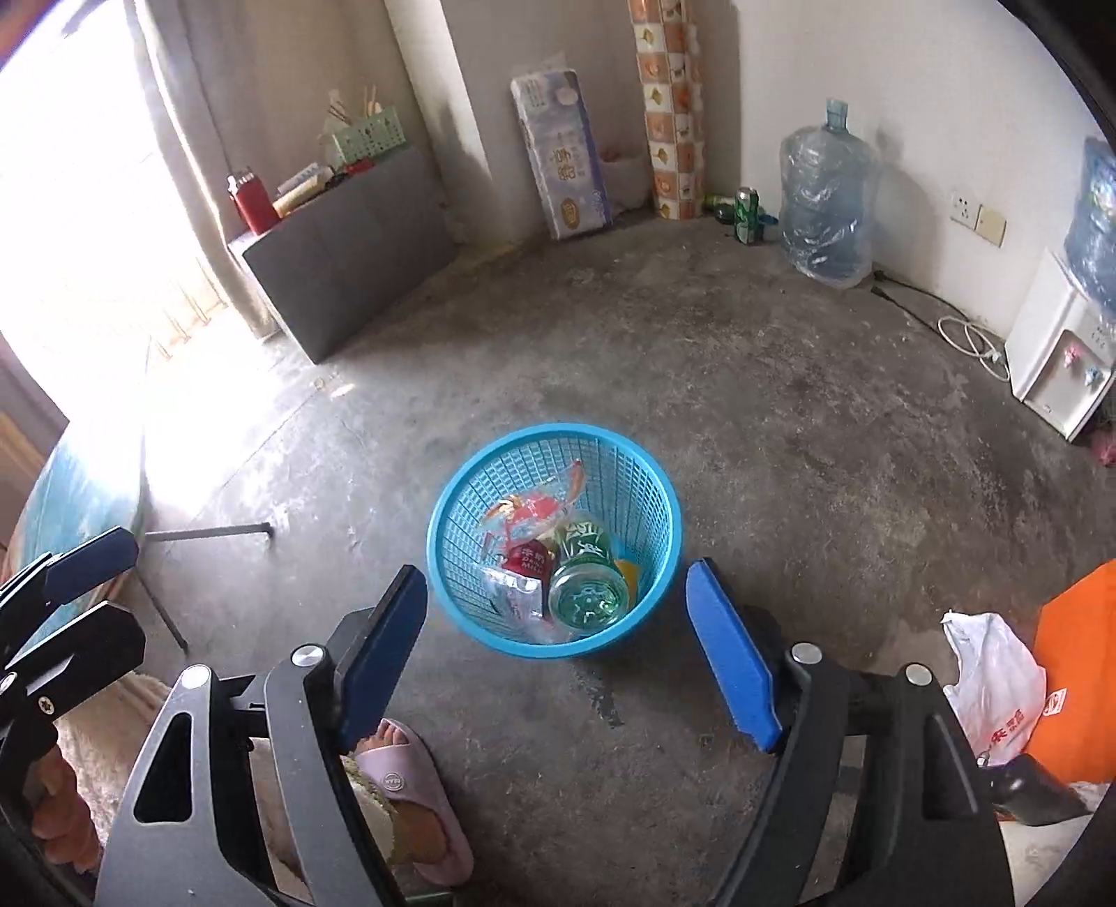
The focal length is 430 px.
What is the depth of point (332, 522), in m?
0.732
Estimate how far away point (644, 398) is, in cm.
75.8
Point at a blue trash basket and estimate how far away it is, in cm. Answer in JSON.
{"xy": [629, 492], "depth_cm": 48.6}
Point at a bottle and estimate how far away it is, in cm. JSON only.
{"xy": [586, 599], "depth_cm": 36.6}
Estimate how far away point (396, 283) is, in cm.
110.8
